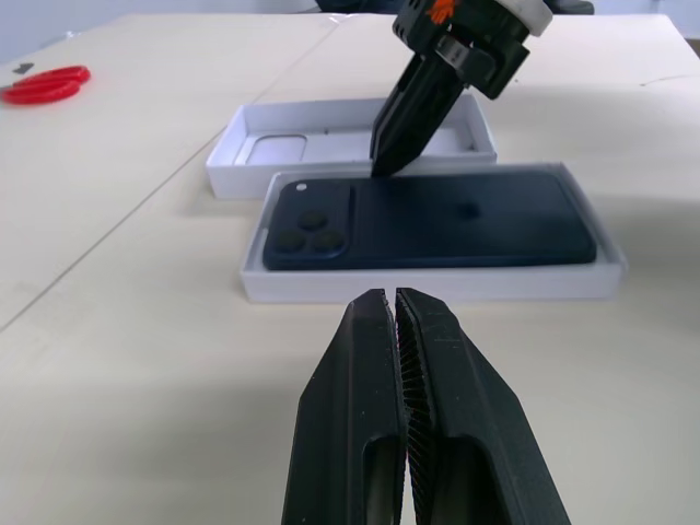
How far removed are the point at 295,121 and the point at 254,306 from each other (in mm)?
189

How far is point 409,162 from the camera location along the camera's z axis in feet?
0.823

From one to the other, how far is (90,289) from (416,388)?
21.7 centimetres

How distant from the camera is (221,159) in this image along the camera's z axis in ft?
0.949

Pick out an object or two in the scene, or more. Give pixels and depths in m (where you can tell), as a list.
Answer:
- lid (327, 141): 0.320 m
- shallow white box (436, 287)

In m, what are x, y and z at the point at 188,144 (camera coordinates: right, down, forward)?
(-0.127, -0.095, 0.340)

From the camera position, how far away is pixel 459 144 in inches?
11.75

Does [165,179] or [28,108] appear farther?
[28,108]

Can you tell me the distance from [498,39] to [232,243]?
0.168 metres

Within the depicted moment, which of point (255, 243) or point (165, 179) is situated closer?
point (255, 243)

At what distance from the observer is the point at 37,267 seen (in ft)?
0.805

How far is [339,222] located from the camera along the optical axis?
0.724 ft

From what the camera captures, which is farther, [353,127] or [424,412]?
[353,127]

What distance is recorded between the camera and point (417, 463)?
0.220 ft

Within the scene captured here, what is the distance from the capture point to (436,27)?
0.196 metres

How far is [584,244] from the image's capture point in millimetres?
197

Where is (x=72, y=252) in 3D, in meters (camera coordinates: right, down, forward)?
(-0.163, -0.007, 0.252)

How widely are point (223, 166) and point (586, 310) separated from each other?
0.214 m
